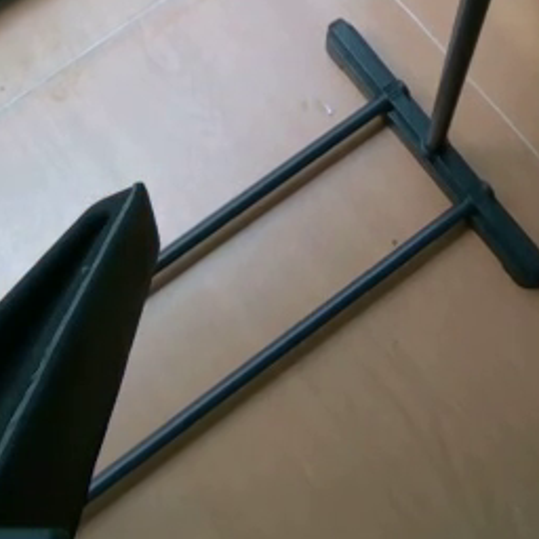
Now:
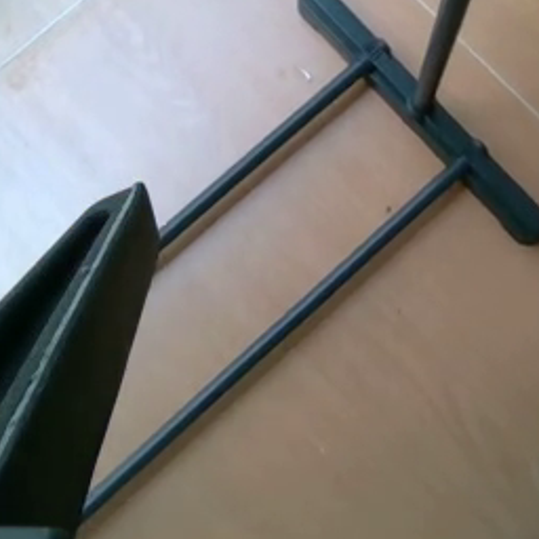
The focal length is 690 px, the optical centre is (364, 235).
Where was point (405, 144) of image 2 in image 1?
[415, 181]
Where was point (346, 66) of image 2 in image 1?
[365, 103]
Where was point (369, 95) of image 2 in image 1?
[385, 133]
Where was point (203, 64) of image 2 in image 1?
[232, 91]
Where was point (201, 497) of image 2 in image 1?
[185, 504]
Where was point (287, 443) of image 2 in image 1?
[274, 459]
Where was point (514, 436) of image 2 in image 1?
[498, 475]
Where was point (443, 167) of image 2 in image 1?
[449, 205]
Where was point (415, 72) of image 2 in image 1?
[429, 111]
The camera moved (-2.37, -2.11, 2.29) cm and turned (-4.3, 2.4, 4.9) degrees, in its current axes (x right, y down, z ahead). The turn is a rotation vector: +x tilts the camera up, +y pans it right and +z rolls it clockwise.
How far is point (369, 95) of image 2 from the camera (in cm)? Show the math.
In image 1: (385, 133)
Lens distortion: small
Without the rotation = (385, 133) rotated by (4.3, -2.4, -4.9) degrees = (345, 79)
Disparity in x = 345 − 369 = -24 px
Pixels from centre = 345 − 364 = -19 px
Depth = (focal length × move right − pixels from centre × move ahead) / disparity = (690 × (-2.37) − (-19) × 2.29) / (-24) = (-1635.3 − (-43.51)) / (-24) = -1591.79 / (-24) = 66.3 cm
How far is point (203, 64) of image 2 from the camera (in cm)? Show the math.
In image 1: (232, 91)
Lens distortion: small
Without the rotation = (232, 91) rotated by (4.3, -2.4, -4.9) degrees = (185, 48)
Disparity in x = 185 − 203 = -18 px
Pixels from centre = 185 − 364 = -179 px
Depth = (focal length × move right − pixels from centre × move ahead) / disparity = (690 × (-2.37) − (-179) × 2.29) / (-18) = (-1635.3 − (-409.91)) / (-18) = -1225.39 / (-18) = 68.1 cm
